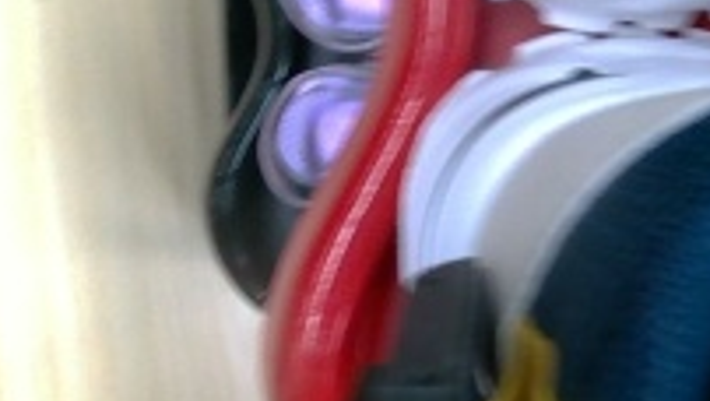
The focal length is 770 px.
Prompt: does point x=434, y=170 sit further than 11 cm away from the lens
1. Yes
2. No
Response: 1

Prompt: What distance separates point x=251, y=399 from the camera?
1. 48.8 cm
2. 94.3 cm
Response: 1

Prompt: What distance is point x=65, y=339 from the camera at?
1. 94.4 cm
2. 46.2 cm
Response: 2

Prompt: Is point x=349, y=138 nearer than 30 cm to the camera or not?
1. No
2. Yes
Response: 2

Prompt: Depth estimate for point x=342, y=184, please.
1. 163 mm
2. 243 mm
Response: 1

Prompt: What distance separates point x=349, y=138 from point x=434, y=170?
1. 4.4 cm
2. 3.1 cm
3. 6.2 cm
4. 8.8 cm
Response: 2

